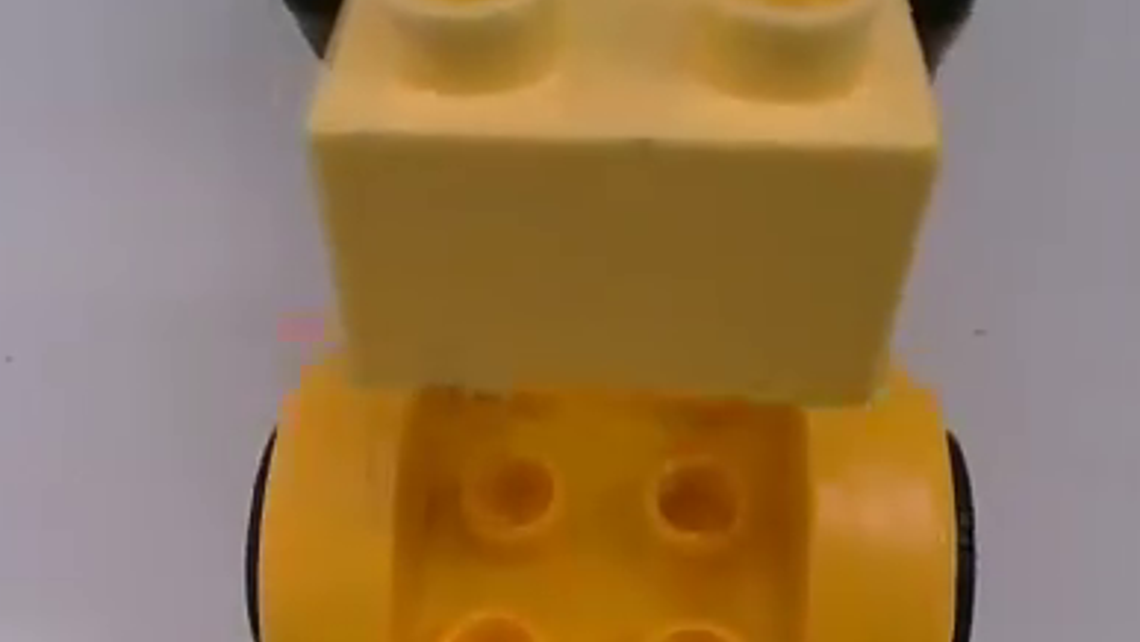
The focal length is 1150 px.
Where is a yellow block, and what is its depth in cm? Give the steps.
Pixel: (625, 119)
Edges: (320, 88), (935, 117)
Size in the image = √((935 - 320)² + (117 - 88)²) = 616 px
Physical size ≈ 3.3 cm
Distance from the camera = focal length · physical size / size in the image = 1150 · 3.3 / 616 = 6.2 cm
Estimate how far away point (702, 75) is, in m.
0.063
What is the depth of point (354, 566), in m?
0.093
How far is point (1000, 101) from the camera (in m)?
0.165
